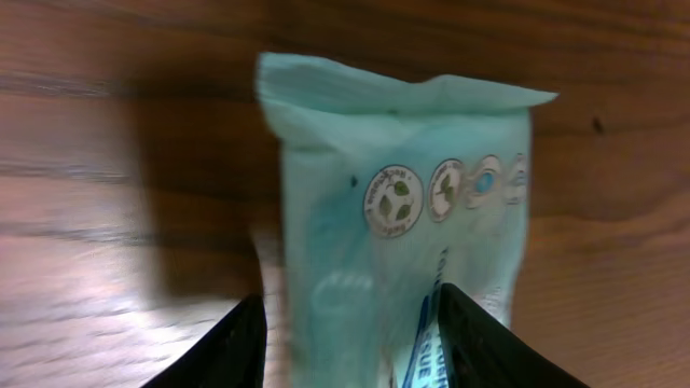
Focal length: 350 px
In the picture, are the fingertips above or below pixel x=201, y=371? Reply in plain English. The fingertips appear above pixel x=201, y=371 in the picture.
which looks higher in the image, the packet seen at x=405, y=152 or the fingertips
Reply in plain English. The packet seen at x=405, y=152 is higher in the image.
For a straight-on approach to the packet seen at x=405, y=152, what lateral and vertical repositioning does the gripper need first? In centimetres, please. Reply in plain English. Needs 1.8 cm right and 4.0 cm up to point at the packet seen at x=405, y=152.
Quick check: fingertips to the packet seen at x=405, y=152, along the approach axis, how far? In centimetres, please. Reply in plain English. 2.5 cm more.
